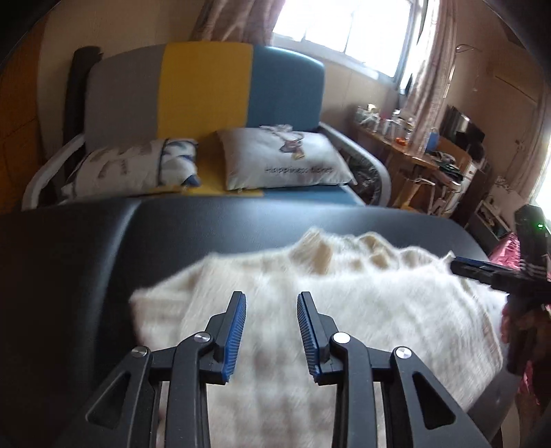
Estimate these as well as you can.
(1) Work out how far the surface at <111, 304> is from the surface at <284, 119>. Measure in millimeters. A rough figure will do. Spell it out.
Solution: Nine hundred sixty-one millimetres.
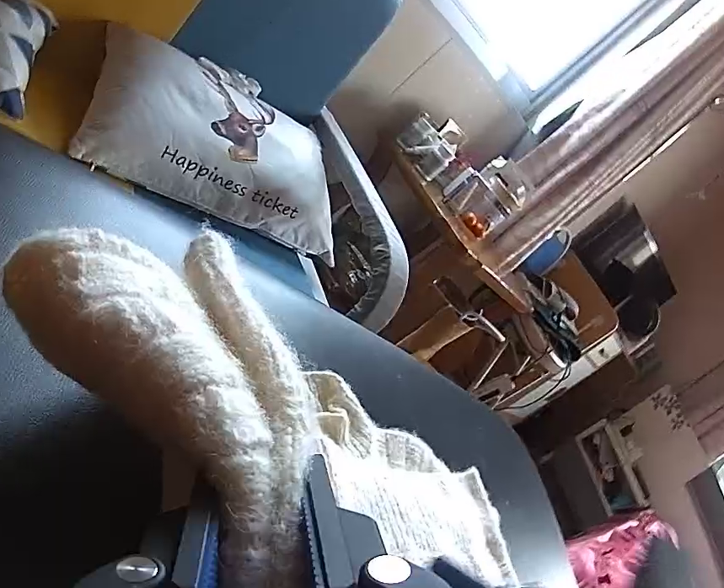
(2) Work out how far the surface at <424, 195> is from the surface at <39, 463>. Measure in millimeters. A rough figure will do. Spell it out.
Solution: One thousand two hundred seventy-two millimetres.
